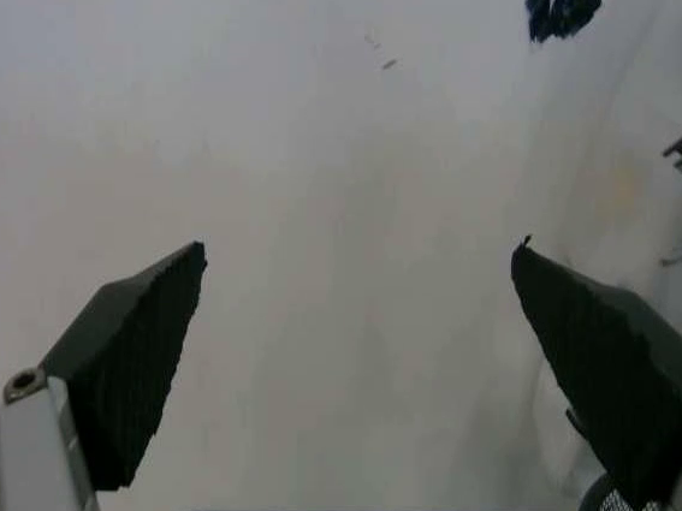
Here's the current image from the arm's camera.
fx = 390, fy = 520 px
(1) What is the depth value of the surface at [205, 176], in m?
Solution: Approximately 0.338 m
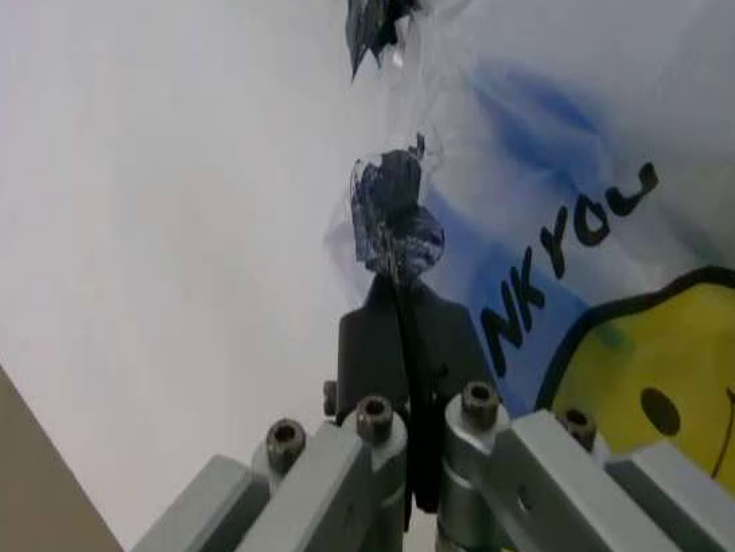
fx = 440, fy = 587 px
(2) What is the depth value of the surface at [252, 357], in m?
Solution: Approximately 0.394 m
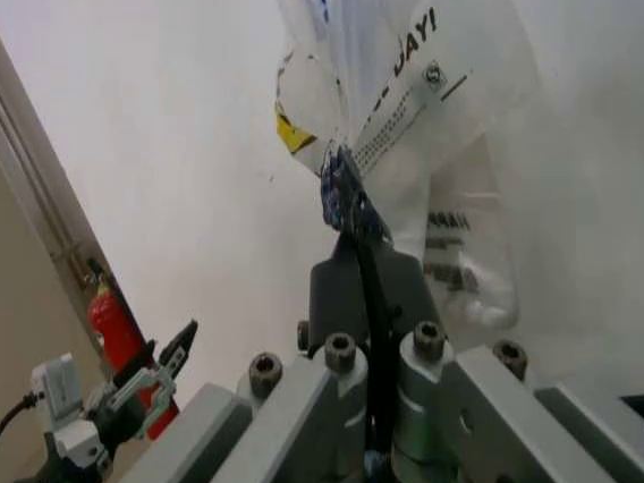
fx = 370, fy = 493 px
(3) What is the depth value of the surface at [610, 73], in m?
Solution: Approximately 0.398 m
